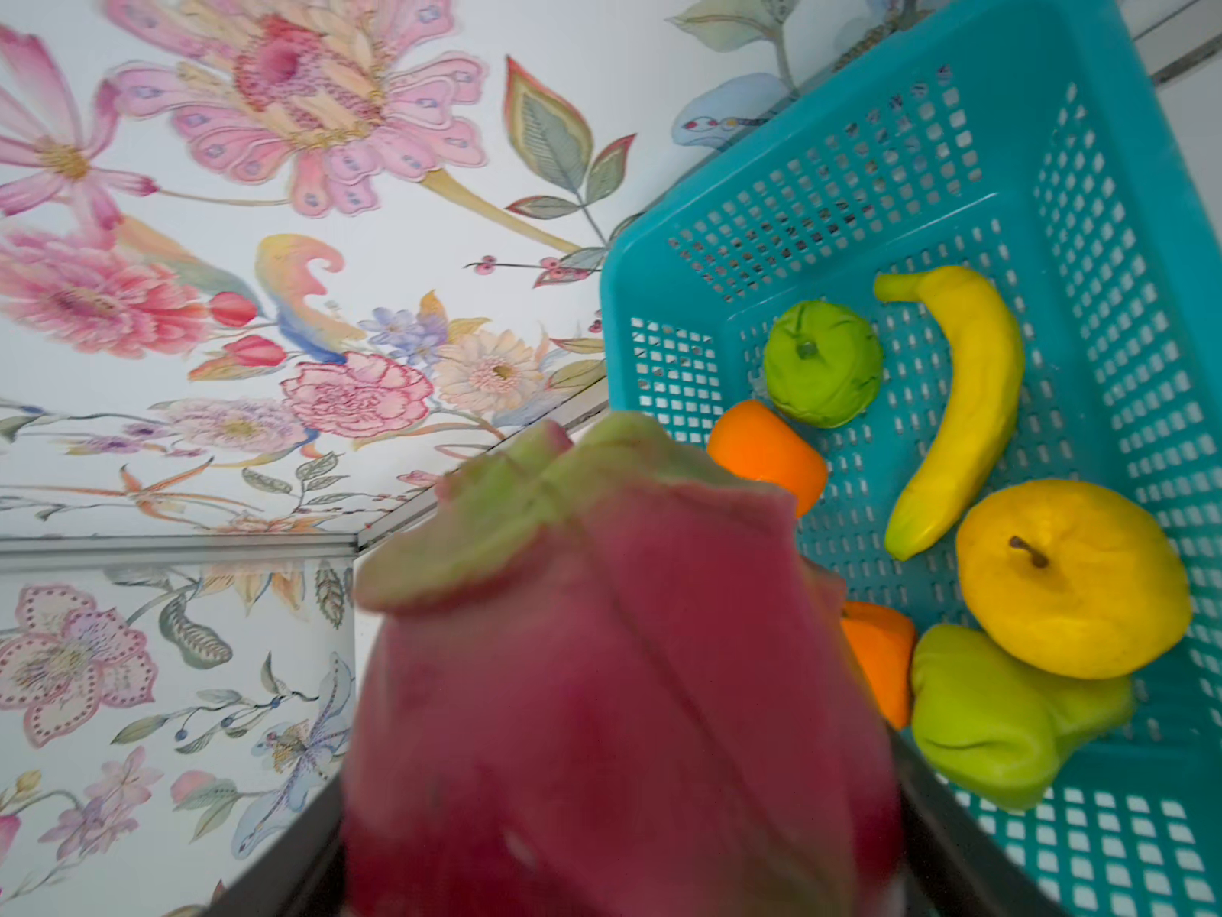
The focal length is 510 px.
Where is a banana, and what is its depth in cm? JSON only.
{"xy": [958, 294], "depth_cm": 27.3}
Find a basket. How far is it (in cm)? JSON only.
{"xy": [988, 150], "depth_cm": 27.0}
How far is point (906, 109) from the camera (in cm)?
25.5
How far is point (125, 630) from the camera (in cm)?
65.4
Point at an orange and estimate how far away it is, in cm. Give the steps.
Location: (754, 444)
Opposite edges: (719, 419), (822, 492)
Size in pixels = √((822 − 719)² + (492 − 419)²) = 126 px
Physical size ≈ 7.2 cm
Depth = focal length × physical size ÷ size in pixels = 510 × 7.2 ÷ 126 = 29.1 cm
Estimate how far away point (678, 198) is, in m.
0.315
